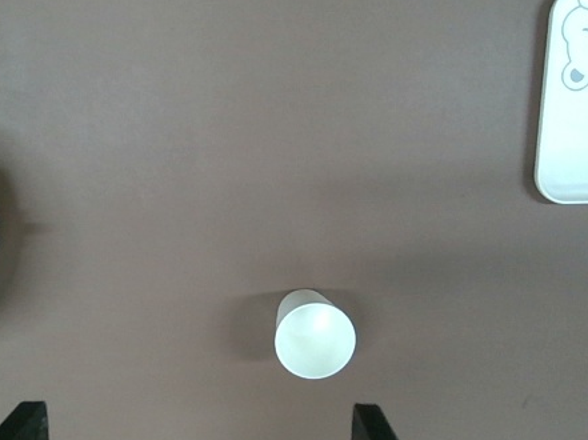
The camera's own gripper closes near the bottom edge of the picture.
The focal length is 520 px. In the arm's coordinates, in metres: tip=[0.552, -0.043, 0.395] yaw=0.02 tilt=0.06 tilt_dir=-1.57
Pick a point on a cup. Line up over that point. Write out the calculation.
Cup: pixel (315, 334)
Going straight down, the gripper lands at: (223, 239)
Error right in the picture ≈ 0.087 m
Error up in the picture ≈ -0.081 m
Picture right, in the arm's axes = (cos(yaw), sin(yaw)) = (cos(0.02), sin(0.02)) = (1.000, 0.020)
Picture up, in the arm's axes = (-sin(yaw), cos(yaw)) = (-0.020, 1.000)
Move = error right · picture right + error up · picture up = 0.087 · (1.000, 0.020) + (-0.081) · (-0.020, 1.000) = (0.089, -0.079) m
New position = tip + move = (0.552, -0.043) + (0.089, -0.079) = (0.641, -0.122) m
Distance to move = √(0.089² + (-0.079)²) = 0.119 m
Lined up to begin with (within 0.02 m)? 0.119 ≥ 0.02, so no
